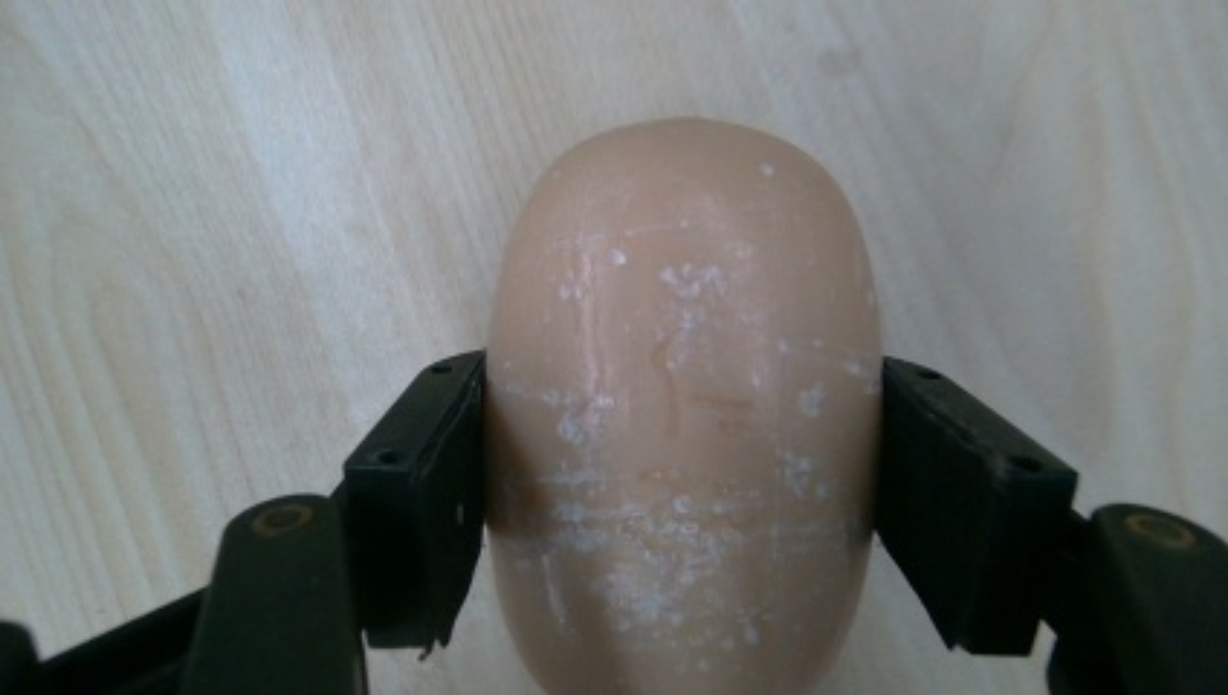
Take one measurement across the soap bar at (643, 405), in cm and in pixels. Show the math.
Actual size ~ 5.1 cm
Edge pixels: (488, 403), (879, 409)
Size in the image = sqrt((879 - 488)**2 + (409 - 403)**2) = 391 px
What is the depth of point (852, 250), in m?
0.082
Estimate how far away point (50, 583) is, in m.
0.121
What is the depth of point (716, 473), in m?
0.073
